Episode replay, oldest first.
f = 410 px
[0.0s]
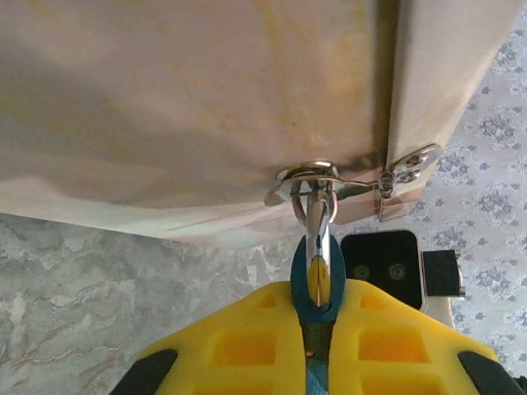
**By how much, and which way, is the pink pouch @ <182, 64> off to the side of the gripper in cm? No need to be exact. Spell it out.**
two centimetres to the left

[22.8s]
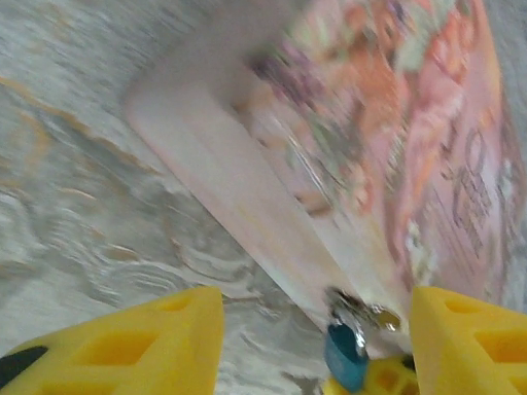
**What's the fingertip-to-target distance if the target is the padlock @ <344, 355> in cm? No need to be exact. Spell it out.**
eleven centimetres

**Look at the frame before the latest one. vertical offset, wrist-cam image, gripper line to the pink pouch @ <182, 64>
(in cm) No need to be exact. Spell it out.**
six centimetres up

